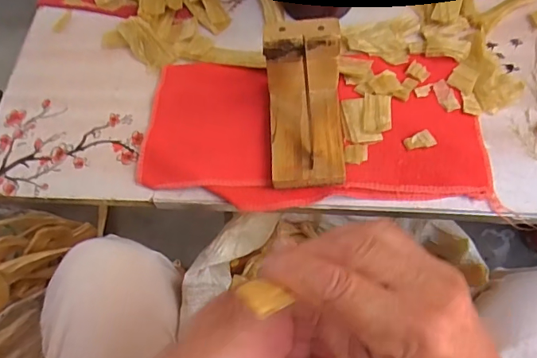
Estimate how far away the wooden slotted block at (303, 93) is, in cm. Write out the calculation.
Edges: (300, 19), (307, 186)
True span ~ 13.3 cm
Apparent span = sqrt((307 - 300)**2 + (186 - 19)**2) = 167 px
Focal length ~ 460 px
Depth = focal length * true span / apparent span = 460 * 13.3 / 167 = 36.6 cm
